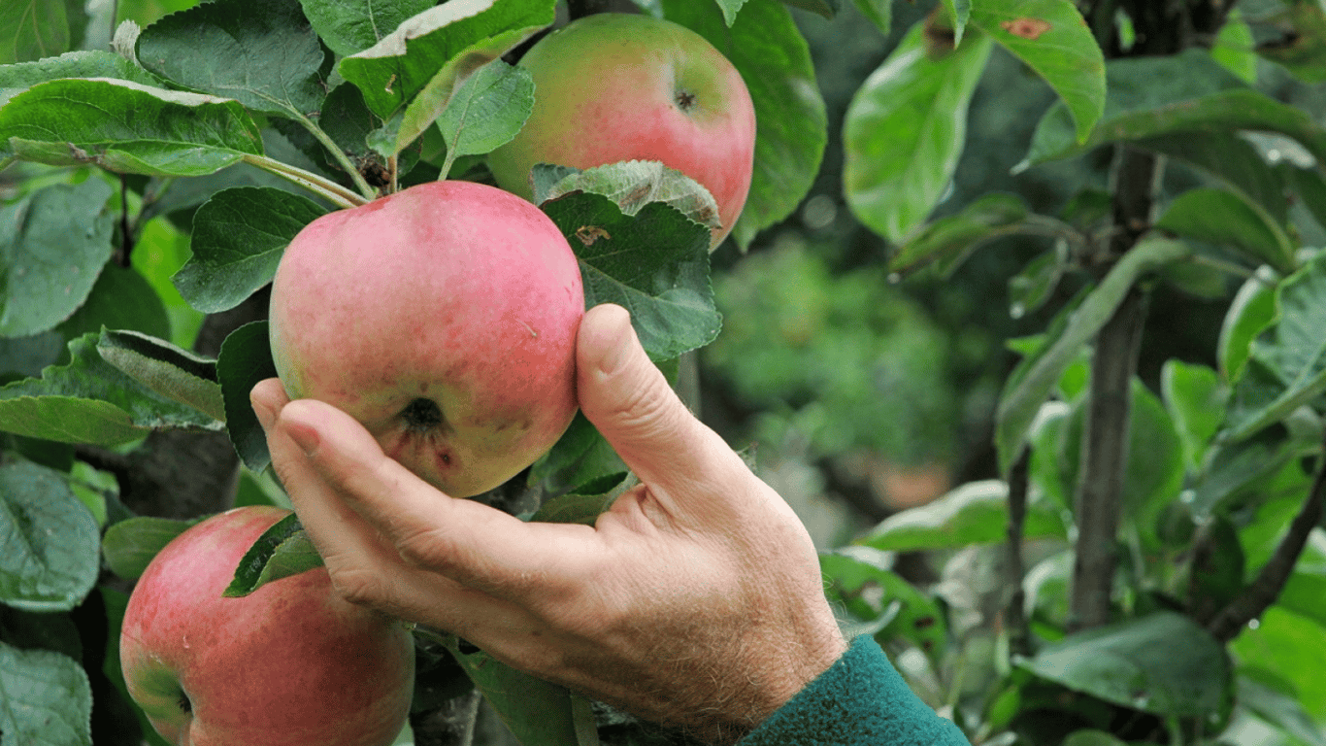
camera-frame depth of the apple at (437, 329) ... 14.3 in
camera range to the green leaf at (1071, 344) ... 26.5 in
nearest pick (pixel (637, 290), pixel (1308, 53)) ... Pixel (637, 290)
